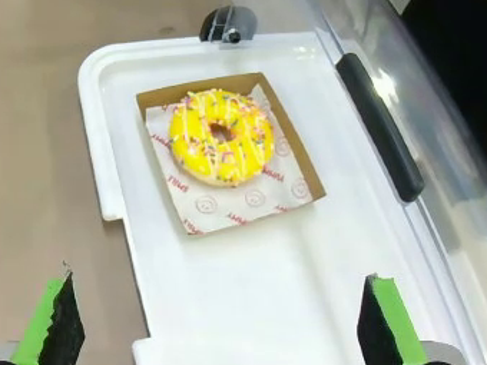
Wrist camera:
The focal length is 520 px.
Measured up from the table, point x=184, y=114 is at 3.3 cm.
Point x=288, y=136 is 2.7 cm above the table.
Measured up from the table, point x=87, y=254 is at 0.0 cm.
